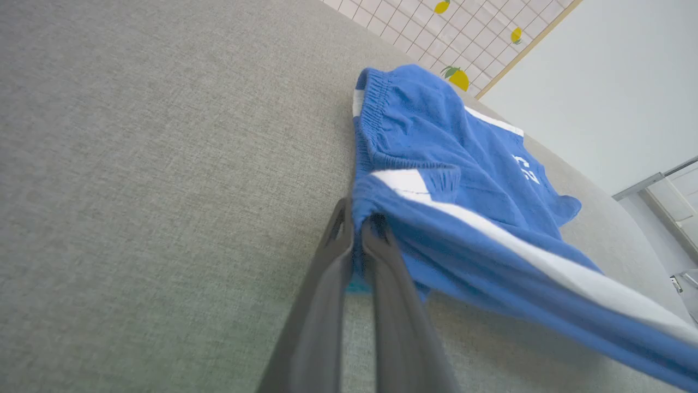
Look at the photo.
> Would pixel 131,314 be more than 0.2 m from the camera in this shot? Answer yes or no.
no
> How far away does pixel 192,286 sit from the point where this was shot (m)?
That's 0.115 m.
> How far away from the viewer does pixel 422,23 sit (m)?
The camera is 0.780 m from pixel 422,23.
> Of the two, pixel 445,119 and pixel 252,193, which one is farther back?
Probably pixel 445,119.
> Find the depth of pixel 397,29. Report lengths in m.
0.801 m, roughly.
